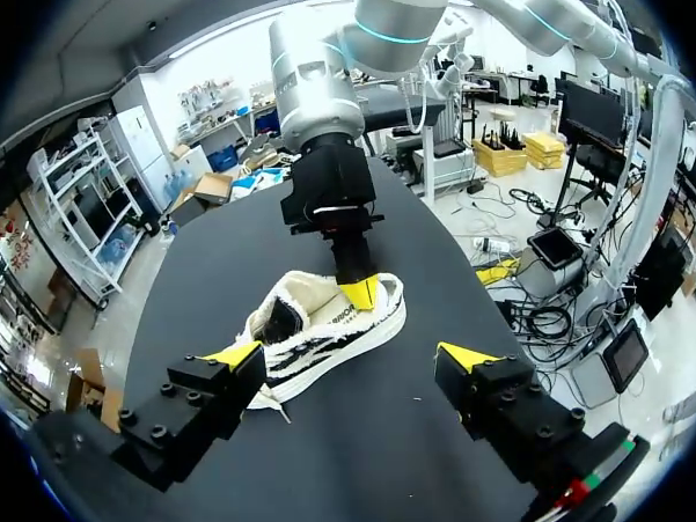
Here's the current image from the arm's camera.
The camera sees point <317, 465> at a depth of 7.6 in.
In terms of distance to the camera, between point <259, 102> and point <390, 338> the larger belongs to point <259, 102>.
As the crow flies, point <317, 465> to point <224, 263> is 16.6 in.
